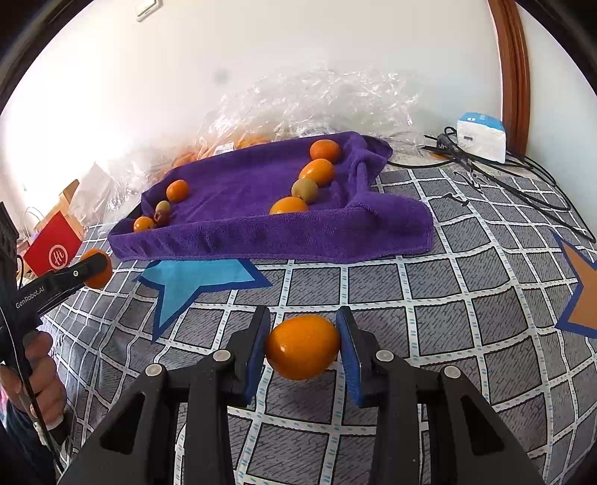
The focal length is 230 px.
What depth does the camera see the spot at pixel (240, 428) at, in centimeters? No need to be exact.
10 centimeters
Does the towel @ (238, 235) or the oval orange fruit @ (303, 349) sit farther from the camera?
the towel
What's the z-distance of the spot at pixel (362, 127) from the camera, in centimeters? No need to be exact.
34 centimeters
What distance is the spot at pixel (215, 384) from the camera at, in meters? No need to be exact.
0.06 meters
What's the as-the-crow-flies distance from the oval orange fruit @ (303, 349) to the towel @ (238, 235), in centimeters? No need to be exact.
12 centimeters
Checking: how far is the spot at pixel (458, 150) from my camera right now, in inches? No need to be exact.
11 inches
